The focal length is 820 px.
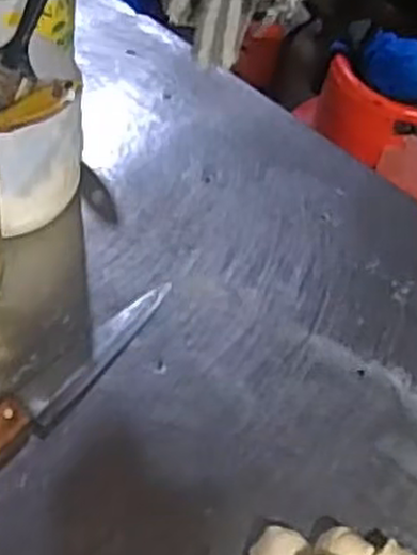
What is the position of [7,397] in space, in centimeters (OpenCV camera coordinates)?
(-16.8, 10.0, 69.4)

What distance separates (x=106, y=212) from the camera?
827 mm

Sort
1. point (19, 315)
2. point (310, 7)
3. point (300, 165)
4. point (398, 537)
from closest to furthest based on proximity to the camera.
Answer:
point (398, 537) < point (19, 315) < point (300, 165) < point (310, 7)

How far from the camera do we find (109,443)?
68.9 cm

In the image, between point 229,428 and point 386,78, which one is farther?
point 386,78

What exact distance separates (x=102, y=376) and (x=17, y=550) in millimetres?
154

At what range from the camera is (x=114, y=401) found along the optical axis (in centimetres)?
70.9

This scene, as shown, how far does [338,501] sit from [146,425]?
0.541ft

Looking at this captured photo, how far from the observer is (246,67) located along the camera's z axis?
205.3 cm

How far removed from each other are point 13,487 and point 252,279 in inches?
11.54

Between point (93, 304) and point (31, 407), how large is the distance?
115mm

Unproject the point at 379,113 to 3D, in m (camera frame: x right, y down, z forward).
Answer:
(0.207, -0.200, 0.997)

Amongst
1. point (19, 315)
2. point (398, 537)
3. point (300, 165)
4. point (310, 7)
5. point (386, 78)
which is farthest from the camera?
point (310, 7)

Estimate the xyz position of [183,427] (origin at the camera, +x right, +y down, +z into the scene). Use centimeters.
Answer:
(-2.1, 12.4, 70.4)

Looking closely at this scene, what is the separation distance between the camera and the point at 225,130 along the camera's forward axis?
35.84 inches

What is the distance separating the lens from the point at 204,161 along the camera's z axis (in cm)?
88.6

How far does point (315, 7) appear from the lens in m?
1.90

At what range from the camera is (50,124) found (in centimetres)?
69.5

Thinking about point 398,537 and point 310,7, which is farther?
point 310,7

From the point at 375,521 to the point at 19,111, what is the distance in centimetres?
46.0

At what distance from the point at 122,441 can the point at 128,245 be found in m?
0.20

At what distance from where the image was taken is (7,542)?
637 mm

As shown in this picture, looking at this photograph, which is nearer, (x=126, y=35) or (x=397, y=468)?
(x=397, y=468)
